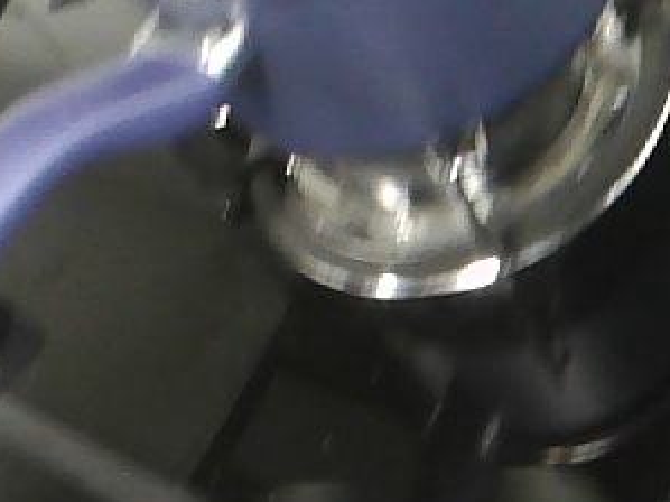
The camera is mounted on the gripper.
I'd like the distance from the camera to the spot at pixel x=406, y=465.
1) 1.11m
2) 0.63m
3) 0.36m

3)

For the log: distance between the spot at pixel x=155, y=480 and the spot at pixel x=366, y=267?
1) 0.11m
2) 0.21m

1)

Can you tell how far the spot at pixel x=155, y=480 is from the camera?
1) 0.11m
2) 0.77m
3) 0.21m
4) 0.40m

4)

